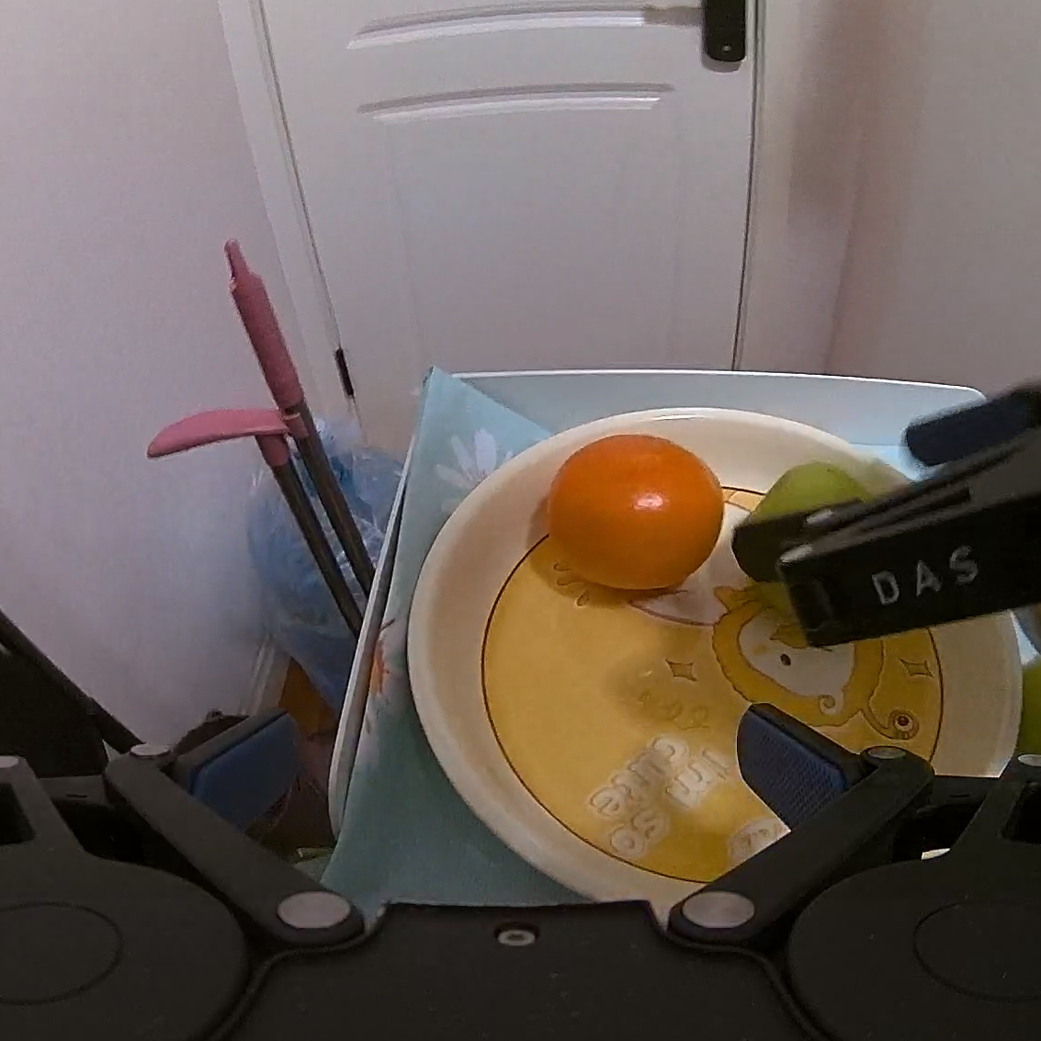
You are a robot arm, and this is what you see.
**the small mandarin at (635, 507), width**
59 mm

